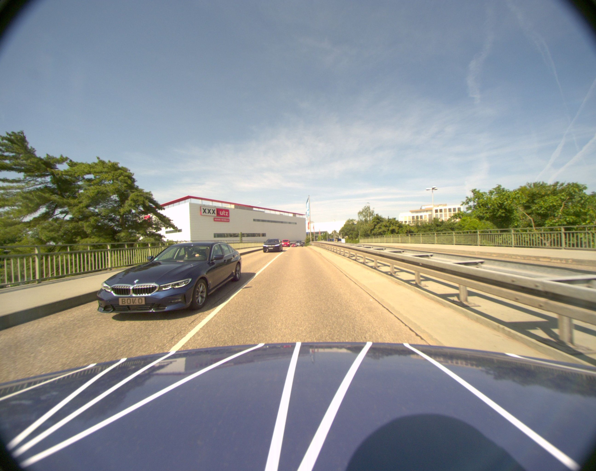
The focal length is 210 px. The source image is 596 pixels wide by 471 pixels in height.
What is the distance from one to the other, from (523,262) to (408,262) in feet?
29.8

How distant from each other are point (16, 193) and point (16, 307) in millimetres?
17527

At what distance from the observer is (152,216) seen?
17.5 meters

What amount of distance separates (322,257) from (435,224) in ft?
108

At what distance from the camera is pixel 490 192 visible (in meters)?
19.0

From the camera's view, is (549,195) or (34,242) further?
(549,195)

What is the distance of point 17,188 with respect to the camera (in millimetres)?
14679

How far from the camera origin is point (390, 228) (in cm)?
3574

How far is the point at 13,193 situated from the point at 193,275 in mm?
20813

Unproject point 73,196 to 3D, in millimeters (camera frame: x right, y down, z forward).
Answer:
(-17768, -3224, 16490)

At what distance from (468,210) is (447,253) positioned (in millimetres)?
10282

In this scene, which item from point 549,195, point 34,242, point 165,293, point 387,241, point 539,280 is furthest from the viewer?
point 387,241

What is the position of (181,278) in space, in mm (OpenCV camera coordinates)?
(-2444, 834, 4337)

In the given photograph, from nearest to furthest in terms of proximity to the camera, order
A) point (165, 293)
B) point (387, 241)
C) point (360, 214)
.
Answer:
point (165, 293) < point (387, 241) < point (360, 214)

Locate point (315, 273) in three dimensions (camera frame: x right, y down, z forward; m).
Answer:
(0.69, 1.53, 9.04)

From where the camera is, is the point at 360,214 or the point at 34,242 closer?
the point at 34,242

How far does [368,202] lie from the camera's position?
44.5 metres

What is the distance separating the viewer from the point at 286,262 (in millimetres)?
13677

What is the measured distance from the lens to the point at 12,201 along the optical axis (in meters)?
13.8

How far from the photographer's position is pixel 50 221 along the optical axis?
48.8ft

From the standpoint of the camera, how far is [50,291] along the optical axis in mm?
6215

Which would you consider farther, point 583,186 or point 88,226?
point 583,186

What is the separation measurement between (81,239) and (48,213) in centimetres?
481
